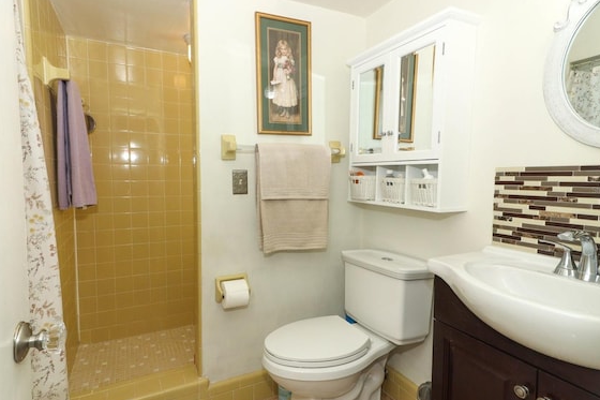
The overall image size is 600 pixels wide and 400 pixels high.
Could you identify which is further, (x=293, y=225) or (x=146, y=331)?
(x=146, y=331)

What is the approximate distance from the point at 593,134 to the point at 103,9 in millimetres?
2199

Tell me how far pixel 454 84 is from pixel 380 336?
3.78 feet

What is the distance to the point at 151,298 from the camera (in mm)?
2371

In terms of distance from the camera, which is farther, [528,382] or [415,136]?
[415,136]

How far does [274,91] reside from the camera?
171 cm

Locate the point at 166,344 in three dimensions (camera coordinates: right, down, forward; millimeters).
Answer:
(-900, 970, 2208)

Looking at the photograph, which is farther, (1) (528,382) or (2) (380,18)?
(2) (380,18)

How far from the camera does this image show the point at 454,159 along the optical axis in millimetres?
1371

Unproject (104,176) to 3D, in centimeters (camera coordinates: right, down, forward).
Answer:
(-132, -16, 216)

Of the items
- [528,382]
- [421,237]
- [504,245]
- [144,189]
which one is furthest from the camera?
[144,189]

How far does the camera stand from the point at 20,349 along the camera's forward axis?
2.02 feet

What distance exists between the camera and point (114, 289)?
225cm

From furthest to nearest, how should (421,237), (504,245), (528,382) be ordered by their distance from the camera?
(421,237), (504,245), (528,382)

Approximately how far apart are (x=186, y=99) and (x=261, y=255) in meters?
1.35

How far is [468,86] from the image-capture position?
4.49 ft

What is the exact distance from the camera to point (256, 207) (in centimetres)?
173

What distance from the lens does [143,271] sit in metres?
2.33

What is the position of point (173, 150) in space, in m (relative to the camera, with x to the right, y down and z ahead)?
(-0.93, -0.36, 2.34)

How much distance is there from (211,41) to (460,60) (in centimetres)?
112

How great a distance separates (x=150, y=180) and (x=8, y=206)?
5.87ft

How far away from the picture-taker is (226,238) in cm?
169

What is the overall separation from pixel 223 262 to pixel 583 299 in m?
1.39
